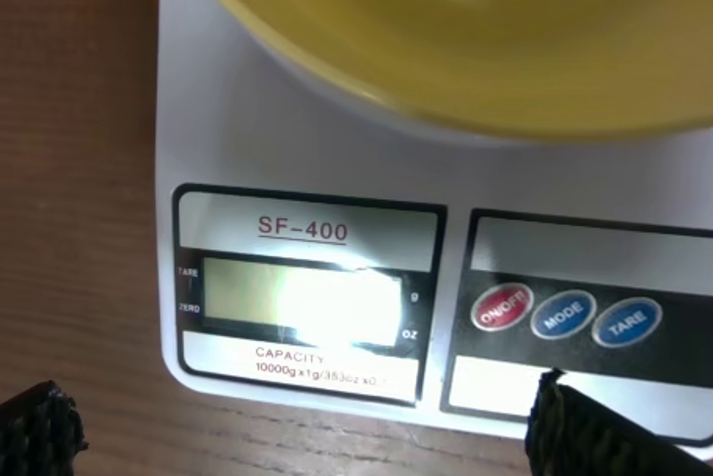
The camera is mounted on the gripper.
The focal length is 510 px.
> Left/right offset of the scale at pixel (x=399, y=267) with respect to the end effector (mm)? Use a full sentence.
Seen from the wrist camera, the scale at pixel (x=399, y=267) is offset from the fingertips by 24 millimeters right.
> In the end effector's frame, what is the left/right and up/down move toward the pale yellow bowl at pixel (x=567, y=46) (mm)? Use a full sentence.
The sideways and vertical offset from the gripper's axis to the pale yellow bowl at pixel (x=567, y=46) is 48 millimeters right and 63 millimeters up.
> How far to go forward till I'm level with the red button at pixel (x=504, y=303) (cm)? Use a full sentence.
Along where the gripper points, the separation between its tips and the red button at pixel (x=504, y=303) is 3.4 centimeters.
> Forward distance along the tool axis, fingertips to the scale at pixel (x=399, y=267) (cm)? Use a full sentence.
For the fingertips to be even with the scale at pixel (x=399, y=267), the arm must advance 3.9 centimeters.
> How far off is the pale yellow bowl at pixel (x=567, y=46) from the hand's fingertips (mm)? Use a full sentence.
The gap from the gripper tips to the pale yellow bowl at pixel (x=567, y=46) is around 83 millimeters.
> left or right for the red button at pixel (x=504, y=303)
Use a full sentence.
The red button at pixel (x=504, y=303) lies to the gripper's right.
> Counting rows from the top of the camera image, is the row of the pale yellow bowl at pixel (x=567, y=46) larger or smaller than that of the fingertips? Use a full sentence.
The row number is smaller for the pale yellow bowl at pixel (x=567, y=46).
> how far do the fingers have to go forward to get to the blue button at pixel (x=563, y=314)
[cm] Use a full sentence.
In the gripper's forward direction, the gap from the tips to the blue button at pixel (x=563, y=314) measures 3.2 centimeters.
